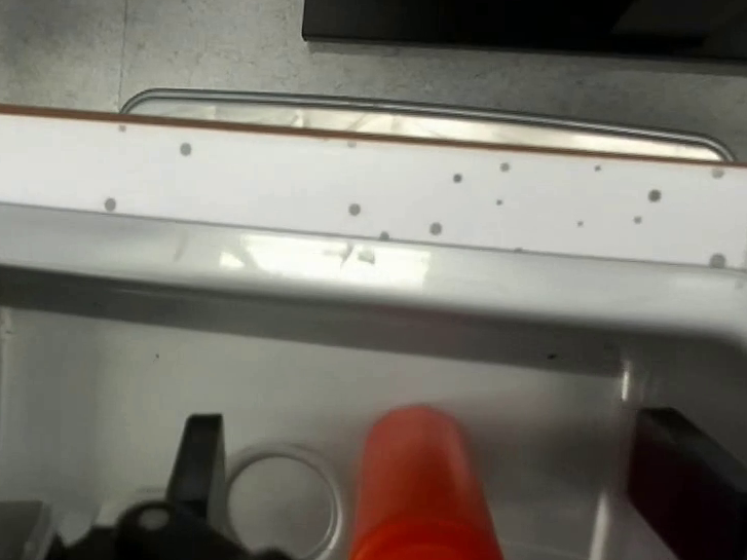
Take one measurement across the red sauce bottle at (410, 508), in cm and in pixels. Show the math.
Real span ~ 2.7 cm
Opposite edges: (354, 514), (486, 502)
Apparent span = sqrt((486 - 354)**2 + (514 - 502)**2) = 133 px
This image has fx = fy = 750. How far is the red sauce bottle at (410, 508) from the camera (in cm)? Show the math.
Distance = focal length * real span / apparent span = 750 * 2.7 / 133 = 15.2 cm
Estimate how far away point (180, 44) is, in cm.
72.0
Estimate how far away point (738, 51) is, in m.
0.64
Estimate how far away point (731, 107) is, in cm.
65.2
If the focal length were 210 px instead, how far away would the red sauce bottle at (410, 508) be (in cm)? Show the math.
Distance = focal length * real span / apparent span = 210 * 2.7 / 133 = 4.3 cm
